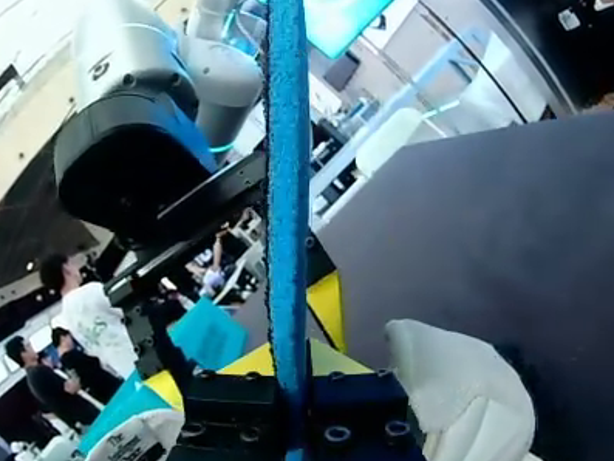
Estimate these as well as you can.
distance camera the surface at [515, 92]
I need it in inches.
58.8
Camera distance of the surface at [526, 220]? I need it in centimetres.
26.8
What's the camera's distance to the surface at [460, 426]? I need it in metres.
0.093
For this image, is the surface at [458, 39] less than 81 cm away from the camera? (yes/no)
No.
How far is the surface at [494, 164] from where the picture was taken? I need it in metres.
0.400
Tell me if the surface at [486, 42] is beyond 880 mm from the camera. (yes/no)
Yes.
